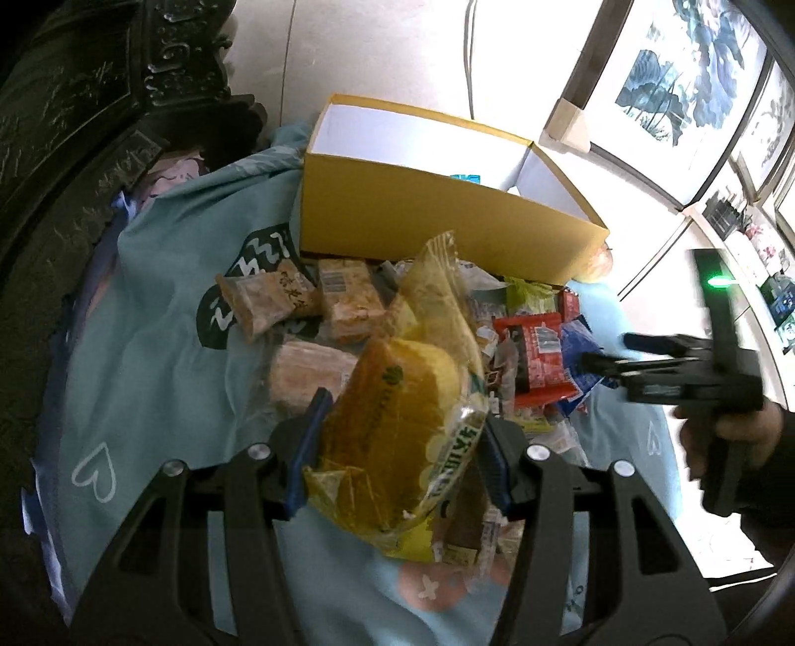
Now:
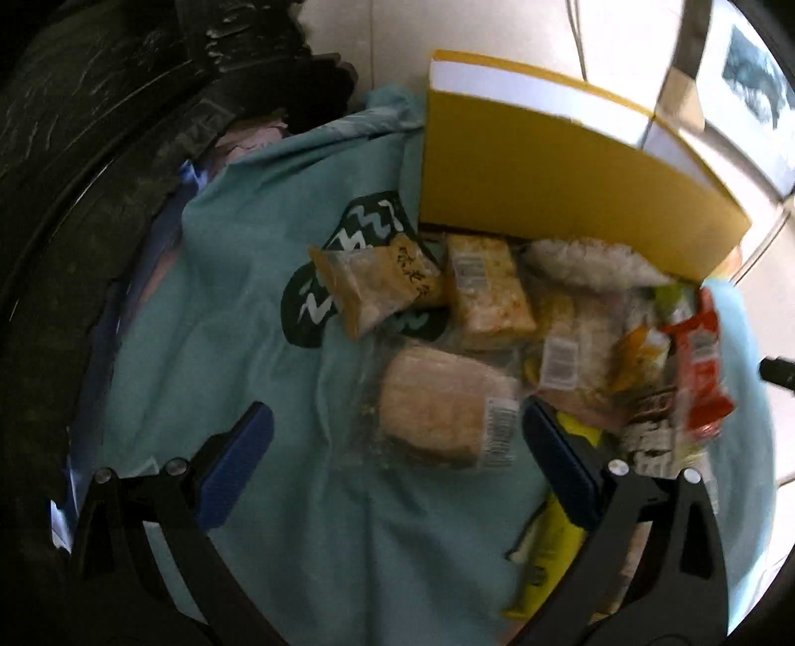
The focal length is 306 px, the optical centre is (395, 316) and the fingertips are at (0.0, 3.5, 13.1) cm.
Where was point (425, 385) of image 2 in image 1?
[298, 364]
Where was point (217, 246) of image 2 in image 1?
[146, 271]
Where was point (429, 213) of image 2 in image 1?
[307, 244]
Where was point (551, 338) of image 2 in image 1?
[398, 327]
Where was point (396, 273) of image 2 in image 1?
[279, 292]
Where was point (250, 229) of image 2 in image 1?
[171, 257]
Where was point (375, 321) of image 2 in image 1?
[264, 328]
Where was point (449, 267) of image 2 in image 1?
[319, 282]
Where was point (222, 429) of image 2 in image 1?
[157, 415]
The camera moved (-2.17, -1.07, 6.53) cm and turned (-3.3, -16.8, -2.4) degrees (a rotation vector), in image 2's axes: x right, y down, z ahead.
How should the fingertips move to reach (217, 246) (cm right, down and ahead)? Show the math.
Match in image 1: (146, 271)
Lens distortion: too large to triangulate
Depth ≈ 20.8 cm
Right of the camera ≈ -14.1 cm
Down from the camera ≈ -5.5 cm
From the fingertips = (right, down, depth) − fingertips = (-14.1, -5.5, 20.8) − (0.0, 3.5, 13.1) = (-14.1, -9.0, 7.7) cm
Would the fingertips close on that exact spot? no
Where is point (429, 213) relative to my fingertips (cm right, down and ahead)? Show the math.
Match in image 1: (307, 244)
Lens distortion: too large to triangulate
Depth ≈ 20.9 cm
Right of the camera ≈ 2.4 cm
Down from the camera ≈ -7.3 cm
From the fingertips = (right, down, depth) − fingertips = (2.4, -7.3, 20.9) − (0.0, 3.5, 13.1) = (2.4, -10.8, 7.8) cm
Would the fingertips close on that exact spot? no
